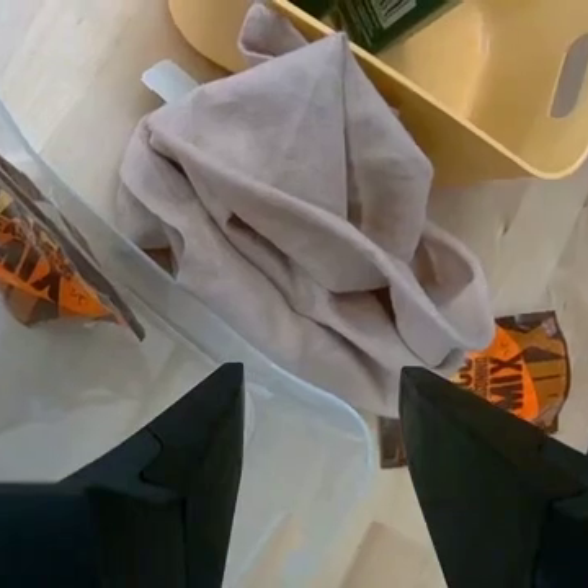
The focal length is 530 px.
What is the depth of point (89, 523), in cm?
3.6
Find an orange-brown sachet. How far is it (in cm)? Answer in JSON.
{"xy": [22, 245], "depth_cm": 17.0}
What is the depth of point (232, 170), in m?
0.186
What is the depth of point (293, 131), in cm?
18.8
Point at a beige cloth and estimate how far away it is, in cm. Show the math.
Location: (276, 165)
Opposite edges: (191, 92), (463, 356)
Span in pixels = sqrt((463 - 191)^2 + (356 - 92)^2) = 379 px
Physical span: about 14.4 cm
Distance = focal length * physical span / span in pixels = 530 * 14.4 / 379 = 20.1 cm
